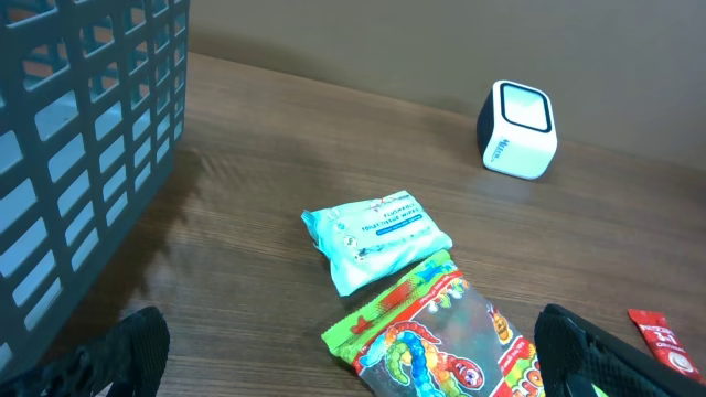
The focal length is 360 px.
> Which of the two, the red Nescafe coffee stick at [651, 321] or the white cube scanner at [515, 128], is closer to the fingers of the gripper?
The red Nescafe coffee stick.
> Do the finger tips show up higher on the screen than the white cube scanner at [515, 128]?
No.
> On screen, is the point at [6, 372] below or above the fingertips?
Below.
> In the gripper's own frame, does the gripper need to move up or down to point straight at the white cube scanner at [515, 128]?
Down.
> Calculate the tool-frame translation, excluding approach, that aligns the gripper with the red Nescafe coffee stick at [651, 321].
11.0 inches right / 7.0 inches down.
